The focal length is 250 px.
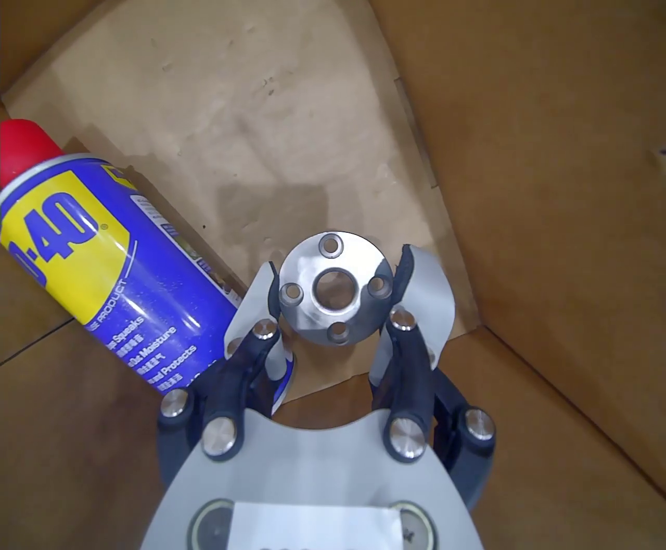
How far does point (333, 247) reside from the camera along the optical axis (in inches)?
4.37

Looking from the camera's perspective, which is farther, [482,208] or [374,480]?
[482,208]

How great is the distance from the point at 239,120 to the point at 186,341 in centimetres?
12.1

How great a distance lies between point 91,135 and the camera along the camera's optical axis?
137mm

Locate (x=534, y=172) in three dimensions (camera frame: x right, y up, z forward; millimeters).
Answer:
(71, 32, 79)

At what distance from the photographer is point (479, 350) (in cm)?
16.6

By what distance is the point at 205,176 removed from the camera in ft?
0.48

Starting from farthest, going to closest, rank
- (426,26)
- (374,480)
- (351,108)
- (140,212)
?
(351,108) → (140,212) → (426,26) → (374,480)

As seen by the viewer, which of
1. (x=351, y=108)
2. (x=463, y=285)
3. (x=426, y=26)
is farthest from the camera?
(x=463, y=285)

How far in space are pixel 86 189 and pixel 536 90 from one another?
0.17 meters

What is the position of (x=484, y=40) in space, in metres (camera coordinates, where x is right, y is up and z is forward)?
(0.051, 0.072, 0.071)

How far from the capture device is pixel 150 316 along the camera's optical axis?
107mm

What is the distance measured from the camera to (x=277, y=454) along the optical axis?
0.183 ft

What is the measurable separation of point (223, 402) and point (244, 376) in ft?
0.03

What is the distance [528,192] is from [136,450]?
22.0 centimetres

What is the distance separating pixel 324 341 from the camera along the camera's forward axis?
11.2 cm

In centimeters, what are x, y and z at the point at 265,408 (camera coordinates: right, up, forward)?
(-1.9, -4.7, 8.0)

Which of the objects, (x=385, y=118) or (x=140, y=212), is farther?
(x=385, y=118)

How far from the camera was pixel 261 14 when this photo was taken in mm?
121

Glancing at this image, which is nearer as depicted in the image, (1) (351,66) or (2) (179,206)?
(1) (351,66)

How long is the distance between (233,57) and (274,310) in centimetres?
13.7

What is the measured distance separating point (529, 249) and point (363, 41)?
0.13 m

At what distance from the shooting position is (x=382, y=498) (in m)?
0.05
